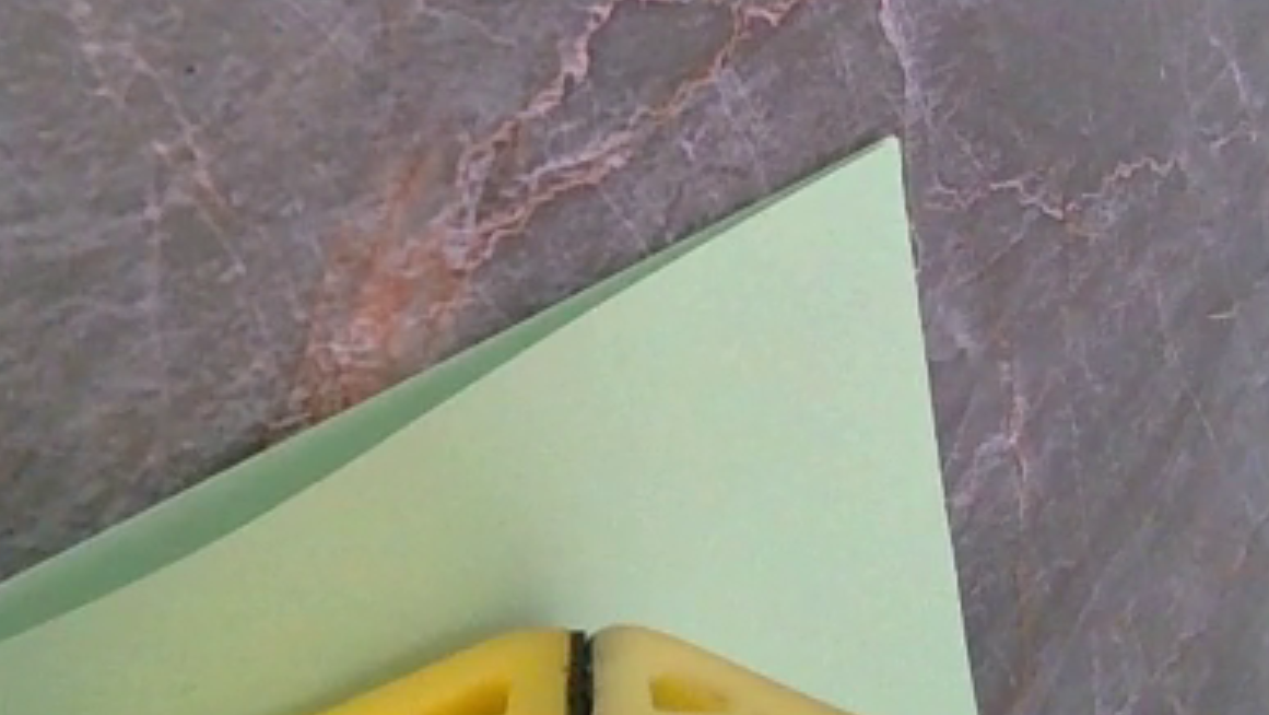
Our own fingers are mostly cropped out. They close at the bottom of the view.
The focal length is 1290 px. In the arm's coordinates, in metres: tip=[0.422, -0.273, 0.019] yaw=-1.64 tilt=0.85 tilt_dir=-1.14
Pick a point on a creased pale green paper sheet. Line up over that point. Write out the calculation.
Creased pale green paper sheet: pixel (696, 450)
Where the gripper would land: (547, 681)
Error right in the picture ~ 0.014 m
Error up in the picture ~ 0.015 m
Picture right, in the arm's axes = (cos(yaw), sin(yaw)) = (cos(-1.64), sin(-1.64)) = (-0.069, -0.998)
Picture up, in the arm's axes = (-sin(yaw), cos(yaw)) = (0.998, -0.069)
Move = error right * picture right + error up * picture up = 0.014 * (-0.069, -0.998) + 0.015 * (0.998, -0.069) = (0.014, -0.015) m
Goal = tip + move = (0.422, -0.273) + (0.014, -0.015) = (0.436, -0.288) m
Distance to move = sqrt(0.014**2 + (-0.015)**2) = 0.021 m
Lined up to begin with (within 0.02 m)? 0.021 >= 0.02, so no
